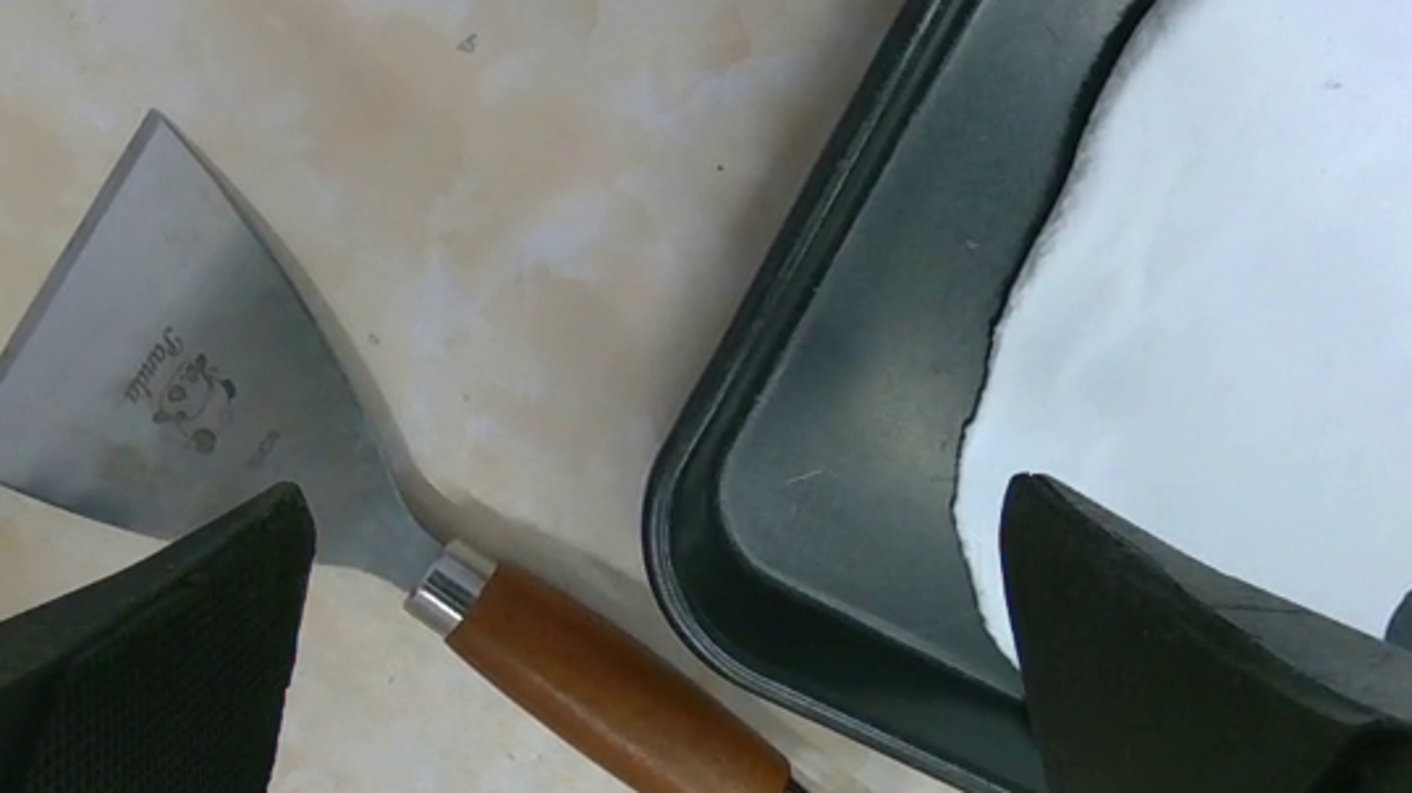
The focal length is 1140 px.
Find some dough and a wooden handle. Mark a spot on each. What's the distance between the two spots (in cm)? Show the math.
Dough: pixel (1405, 150), depth ≈ 22.0 cm
Wooden handle: pixel (540, 645), depth ≈ 23.1 cm
Gap across the image ≈ 19.7 cm
Depth gap = 23.1 - 22.0 = 1.1 cm
Straight-line distance = √(gap across the image² + depth gap²) = √(19.7² + 1.1²) = 19.7 cm
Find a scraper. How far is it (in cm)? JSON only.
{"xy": [168, 396], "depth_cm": 23.9}
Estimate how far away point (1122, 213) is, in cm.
22.7
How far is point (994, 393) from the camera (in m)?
0.24
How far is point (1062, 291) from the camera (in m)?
0.23
